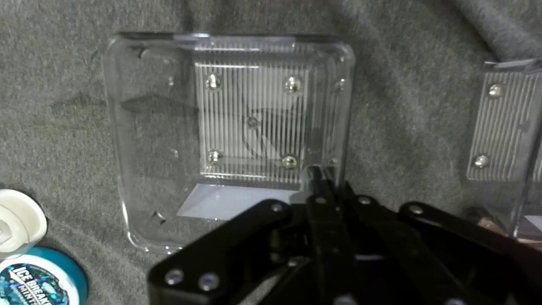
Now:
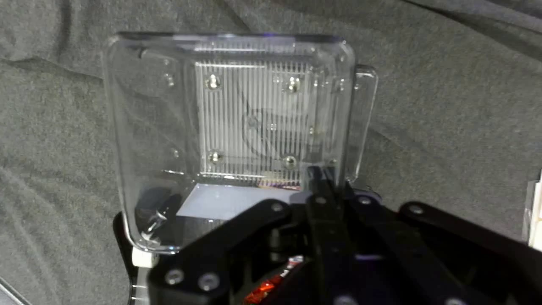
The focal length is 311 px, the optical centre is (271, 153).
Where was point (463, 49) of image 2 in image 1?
out of view
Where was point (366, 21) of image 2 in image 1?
out of view
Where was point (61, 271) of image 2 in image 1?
out of view
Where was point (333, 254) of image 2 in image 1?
on the gripper
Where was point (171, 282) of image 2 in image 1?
on the gripper
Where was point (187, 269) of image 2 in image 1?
on the gripper
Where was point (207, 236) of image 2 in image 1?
on the gripper
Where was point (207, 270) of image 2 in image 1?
on the gripper
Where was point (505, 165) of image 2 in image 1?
out of view
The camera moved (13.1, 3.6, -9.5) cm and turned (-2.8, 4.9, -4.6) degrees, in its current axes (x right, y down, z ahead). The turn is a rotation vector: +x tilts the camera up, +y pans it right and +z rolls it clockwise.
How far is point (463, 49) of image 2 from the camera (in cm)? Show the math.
Same point in image 1: out of view, so can't triangulate
Depth by eye ≈ 30.1 cm
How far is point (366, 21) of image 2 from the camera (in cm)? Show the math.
Same point in image 1: out of view, so can't triangulate
Depth by eye ≈ 29.6 cm
